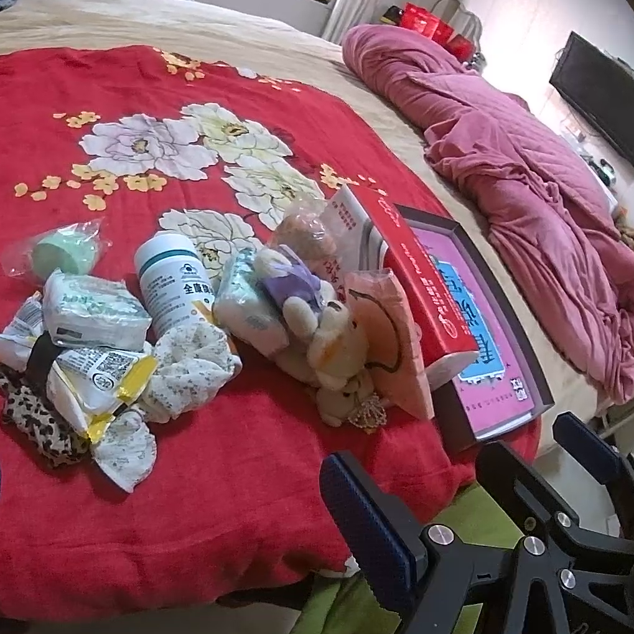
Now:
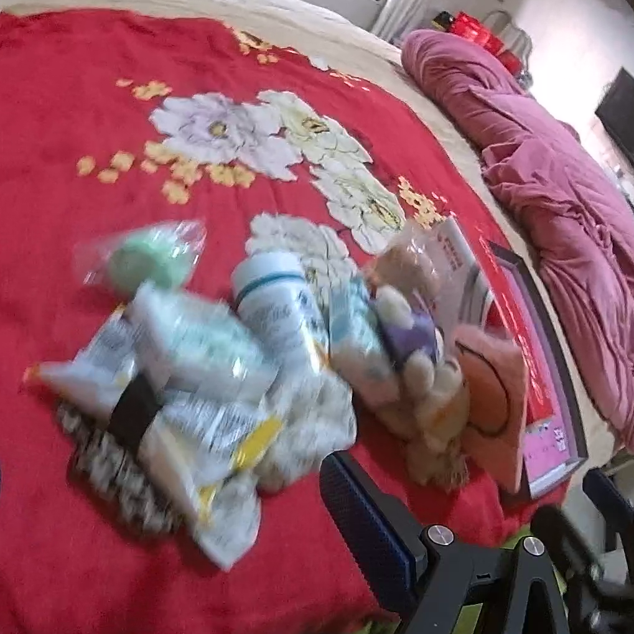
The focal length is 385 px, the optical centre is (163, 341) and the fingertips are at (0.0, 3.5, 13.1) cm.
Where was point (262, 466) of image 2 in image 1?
[144, 397]
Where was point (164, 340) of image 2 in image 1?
[54, 302]
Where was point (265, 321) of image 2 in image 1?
[155, 289]
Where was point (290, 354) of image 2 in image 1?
[175, 312]
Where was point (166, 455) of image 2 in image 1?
[62, 389]
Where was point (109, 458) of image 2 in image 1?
[25, 400]
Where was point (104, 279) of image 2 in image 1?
[27, 273]
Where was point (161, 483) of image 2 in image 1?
[61, 414]
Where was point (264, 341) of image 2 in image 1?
[154, 304]
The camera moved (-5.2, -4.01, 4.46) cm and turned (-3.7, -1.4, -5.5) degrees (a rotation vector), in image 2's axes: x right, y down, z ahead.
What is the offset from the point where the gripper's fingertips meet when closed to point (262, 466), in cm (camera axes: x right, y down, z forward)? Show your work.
In image 1: (144, 397)
Lens distortion: small
Corrected for the turn = (144, 397) rotated by (3.7, 1.4, 5.5) degrees = (149, 370)
Shift in x = 149 - 262 = -113 px
Pixels from centre = 149 - 163 = -14 px
Depth = (focal length * move right - pixels from centre * move ahead) / shift = (385 * (-5.2) - (-14) * 4.46) / (-113) = (-2002 - (-62.44)) / (-113) = -1939.56 / (-113) = 17.2 cm
Right of the camera ~ 4.7 cm
Down from the camera ~ 6.0 cm
Offset = (right, down, depth) - fingertips = (4.7, 6.0, 17.2) - (0.0, 3.5, 13.1) = (4.7, 2.5, 4.1) cm
Between the fingers? no
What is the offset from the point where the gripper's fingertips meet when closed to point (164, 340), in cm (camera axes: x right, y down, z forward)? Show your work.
In image 1: (54, 302)
Lens distortion: small
Corrected for the turn = (54, 302) rotated by (3.7, 1.4, 5.5) degrees = (69, 267)
Shift in x = 69 - 164 = -95 px
Pixels from centre = 69 - 163 = -94 px
Depth = (focal length * move right - pixels from centre * move ahead) / shift = (385 * (-5.2) - (-94) * 4.46) / (-95) = (-2002 - (-419.24)) / (-95) = -1582.76 / (-95) = 16.7 cm
Right of the camera = (x - centre x) * depth / focal length = (164 - 163) * 16.7 / 385 = 0.0 cm
Down from the camera = (y - centre y) * depth / focal length = (340 - 341) * 16.7 / 385 = 0.0 cm
Offset = (right, down, depth) - fingertips = (0.0, 0.0, 16.7) - (0.0, 3.5, 13.1) = (0.0, -3.5, 3.6) cm
Between the fingers? no
